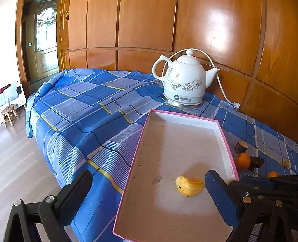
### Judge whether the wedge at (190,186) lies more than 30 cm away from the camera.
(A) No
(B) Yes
(A) No

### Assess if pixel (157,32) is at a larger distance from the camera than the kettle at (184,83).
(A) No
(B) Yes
(B) Yes

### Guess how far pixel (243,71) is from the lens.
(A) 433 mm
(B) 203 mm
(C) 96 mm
(A) 433 mm

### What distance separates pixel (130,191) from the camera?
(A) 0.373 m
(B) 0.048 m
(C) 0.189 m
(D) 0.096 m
(C) 0.189 m

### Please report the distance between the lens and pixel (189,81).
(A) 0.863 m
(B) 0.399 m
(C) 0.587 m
(B) 0.399 m

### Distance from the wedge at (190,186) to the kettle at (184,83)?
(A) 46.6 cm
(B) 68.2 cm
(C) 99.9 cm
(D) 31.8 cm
(D) 31.8 cm

